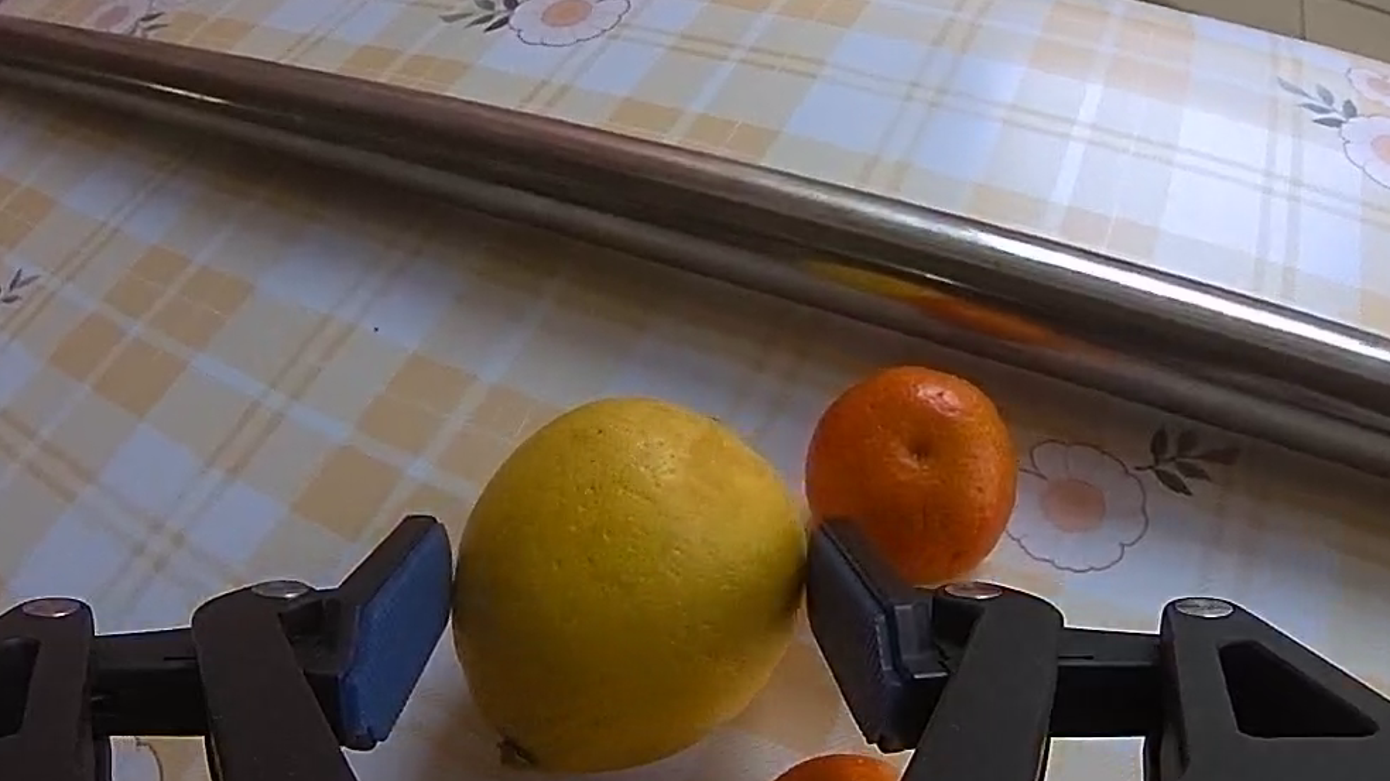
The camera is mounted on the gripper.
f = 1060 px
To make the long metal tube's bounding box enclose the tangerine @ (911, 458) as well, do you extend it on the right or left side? Left
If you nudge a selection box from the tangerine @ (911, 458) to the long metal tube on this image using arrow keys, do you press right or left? Right
